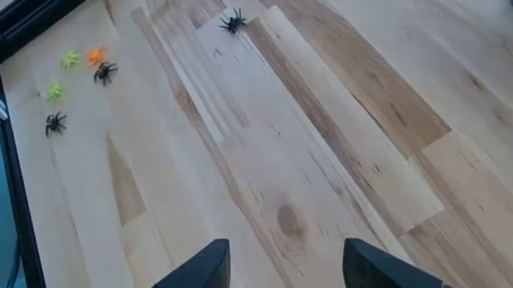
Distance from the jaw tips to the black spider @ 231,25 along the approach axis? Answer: 36 cm or so.
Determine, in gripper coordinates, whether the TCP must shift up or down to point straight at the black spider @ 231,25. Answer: Shift up.
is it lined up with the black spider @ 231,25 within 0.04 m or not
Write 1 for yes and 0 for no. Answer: 0
